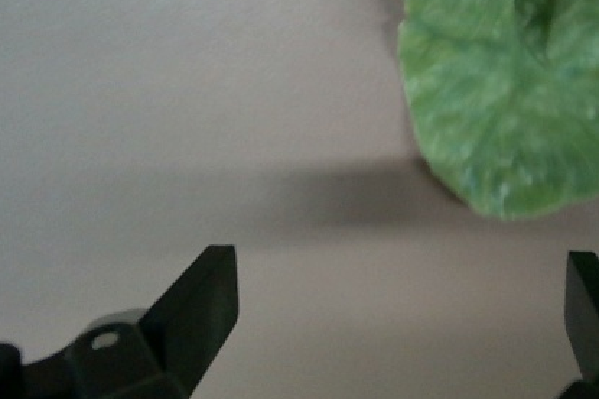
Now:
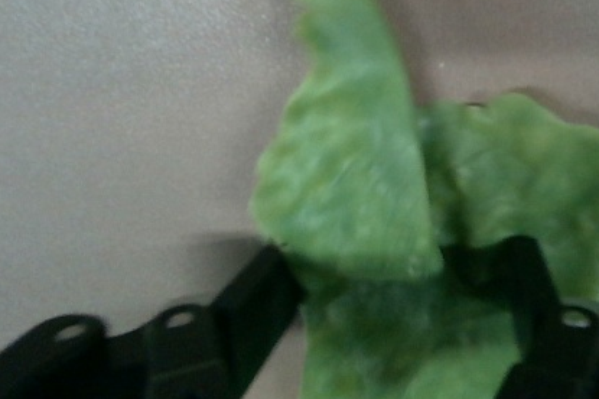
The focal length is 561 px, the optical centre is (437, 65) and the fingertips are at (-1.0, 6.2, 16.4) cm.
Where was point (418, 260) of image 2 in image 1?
[501, 22]
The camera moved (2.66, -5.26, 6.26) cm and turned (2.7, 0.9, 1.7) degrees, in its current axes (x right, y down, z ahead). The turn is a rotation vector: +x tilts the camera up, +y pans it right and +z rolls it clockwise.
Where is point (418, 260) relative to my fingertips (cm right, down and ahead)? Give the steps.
In image 1: (501, 22)
Lens distortion: small
Without the rotation = (501, 22) rotated by (-2.7, -0.9, -1.7) degrees = (491, 47)
Shift in y = 47 - 260 = -213 px
Pixels from centre = 47 - 65 = -18 px
Depth = (focal length * move down - pixels from centre * move ahead) / shift = (561 * (-5.26) - (-18) * 6.26) / (-213) = (-2950.86 - (-112.68)) / (-213) = -2838.18 / (-213) = 13.3 cm
Right of the camera = (x - centre x) * depth / focal length = (418 - 437) * 13.3 / 561 = -0.5 cm
Down from the camera = (y - centre y) * depth / focal length = (260 - 65) * 13.3 / 561 = 4.6 cm
Offset = (right, down, depth) - fingertips = (-0.5, 4.6, 13.3) - (-1.0, 6.2, 16.4) = (0.5, -1.6, -3.1) cm
If I closed now, would that point be between the fingertips? no
